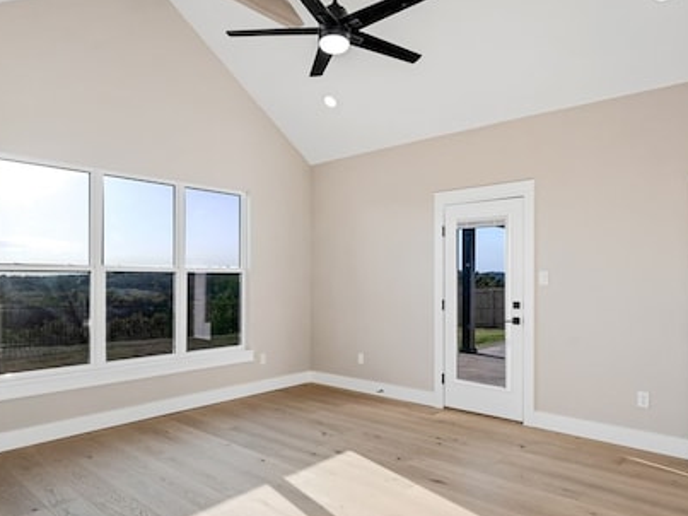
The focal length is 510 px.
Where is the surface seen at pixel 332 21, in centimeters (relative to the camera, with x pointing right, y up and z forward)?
(-7, 150, 332)

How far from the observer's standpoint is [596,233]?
4.25 m

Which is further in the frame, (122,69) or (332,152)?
(332,152)

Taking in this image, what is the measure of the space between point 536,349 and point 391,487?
6.65ft

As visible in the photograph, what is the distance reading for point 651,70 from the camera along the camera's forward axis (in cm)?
386

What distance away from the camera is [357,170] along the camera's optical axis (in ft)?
20.1

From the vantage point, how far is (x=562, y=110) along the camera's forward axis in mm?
4464

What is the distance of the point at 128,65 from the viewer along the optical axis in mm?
4885

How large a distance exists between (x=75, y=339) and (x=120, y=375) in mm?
507

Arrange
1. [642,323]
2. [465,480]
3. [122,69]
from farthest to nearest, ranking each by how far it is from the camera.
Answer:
[122,69]
[642,323]
[465,480]

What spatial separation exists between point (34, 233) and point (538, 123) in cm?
444

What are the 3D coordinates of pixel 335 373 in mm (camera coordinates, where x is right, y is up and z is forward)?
(-99, -1420, 6252)

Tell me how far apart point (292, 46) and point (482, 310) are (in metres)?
3.13

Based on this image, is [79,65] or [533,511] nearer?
[533,511]

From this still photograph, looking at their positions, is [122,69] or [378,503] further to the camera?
[122,69]

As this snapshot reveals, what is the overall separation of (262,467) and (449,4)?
3.74 m

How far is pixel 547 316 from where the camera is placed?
4508 millimetres

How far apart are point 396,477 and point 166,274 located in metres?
3.11

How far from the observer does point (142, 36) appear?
4.97 m

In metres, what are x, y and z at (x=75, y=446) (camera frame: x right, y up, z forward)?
(-2.14, -1.51, 4.10)

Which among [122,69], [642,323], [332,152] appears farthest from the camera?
[332,152]

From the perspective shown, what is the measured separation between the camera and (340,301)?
6.26m

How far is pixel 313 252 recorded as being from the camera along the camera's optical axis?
6641 mm
